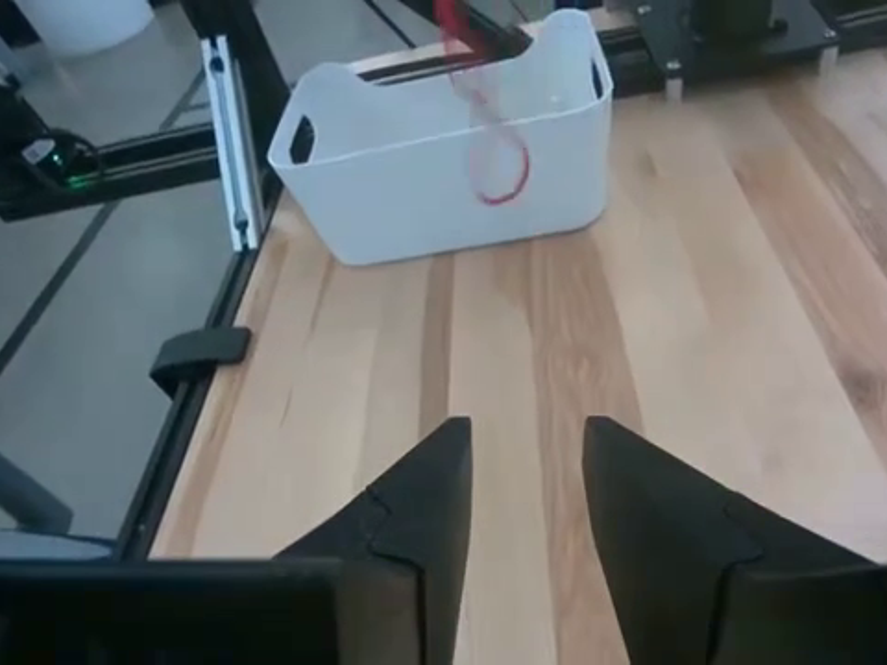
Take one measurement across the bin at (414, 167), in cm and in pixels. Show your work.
Actual span ~ 19.2 cm
Opposite edges: (268, 157), (612, 96)
Apparent span = sqrt((612 - 268)**2 + (157 - 96)**2) = 349 px
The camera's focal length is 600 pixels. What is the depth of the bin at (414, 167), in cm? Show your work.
Distance from the camera = focal length * actual span / apparent span = 600 * 19.2 / 349 = 33.0 cm
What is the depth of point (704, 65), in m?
0.42
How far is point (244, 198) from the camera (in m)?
0.43
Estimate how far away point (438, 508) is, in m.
0.07
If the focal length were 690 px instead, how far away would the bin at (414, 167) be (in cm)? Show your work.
Distance from the camera = focal length * actual span / apparent span = 690 * 19.2 / 349 = 38.0 cm
